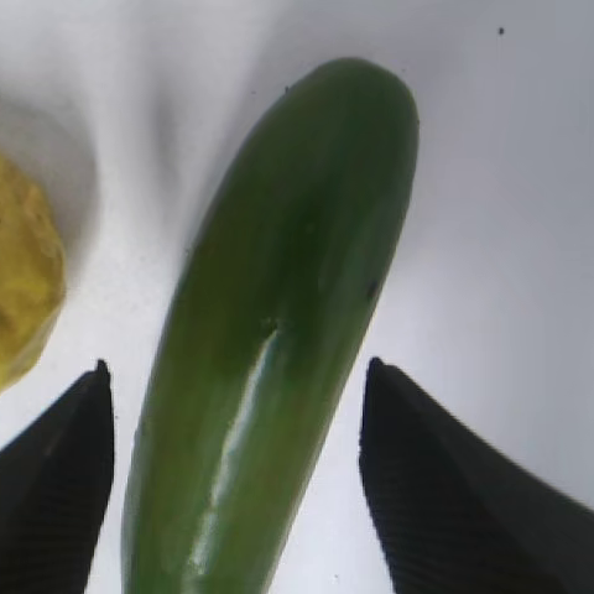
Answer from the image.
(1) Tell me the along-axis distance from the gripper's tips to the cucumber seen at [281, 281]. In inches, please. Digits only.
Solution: 0.8
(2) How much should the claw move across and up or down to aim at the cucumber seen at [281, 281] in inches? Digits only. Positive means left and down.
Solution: -0.4, -0.7
